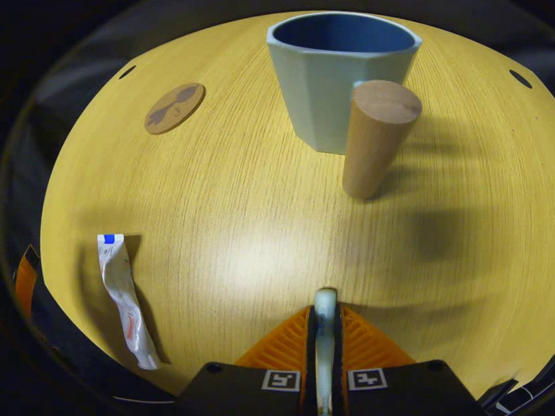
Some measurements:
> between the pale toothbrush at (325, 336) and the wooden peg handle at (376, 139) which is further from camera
pale toothbrush
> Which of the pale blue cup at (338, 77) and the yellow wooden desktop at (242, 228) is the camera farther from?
yellow wooden desktop
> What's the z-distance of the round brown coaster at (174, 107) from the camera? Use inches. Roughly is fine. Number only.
8
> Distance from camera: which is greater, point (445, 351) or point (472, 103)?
point (472, 103)
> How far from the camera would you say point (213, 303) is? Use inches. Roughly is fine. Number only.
6
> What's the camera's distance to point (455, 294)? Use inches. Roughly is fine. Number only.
4
